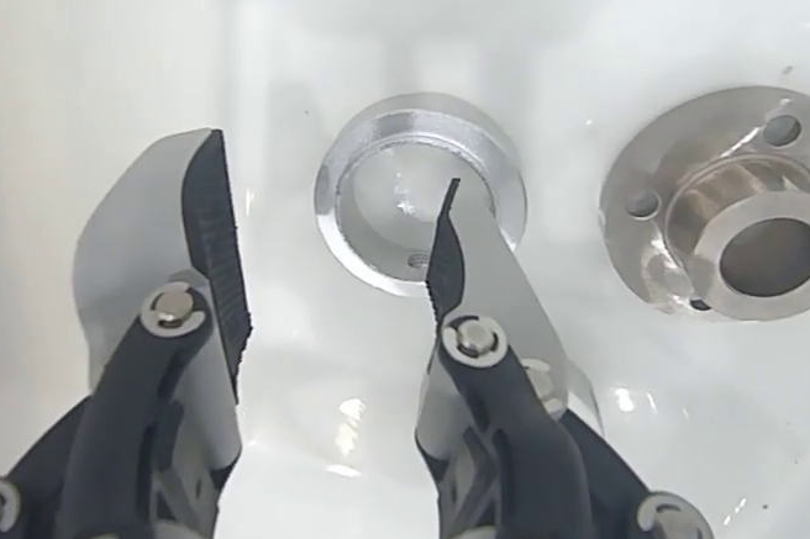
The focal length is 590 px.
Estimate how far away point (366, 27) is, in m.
0.137
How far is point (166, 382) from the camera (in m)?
0.078
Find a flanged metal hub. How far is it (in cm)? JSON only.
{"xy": [745, 202], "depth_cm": 11.4}
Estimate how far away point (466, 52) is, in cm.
13.4
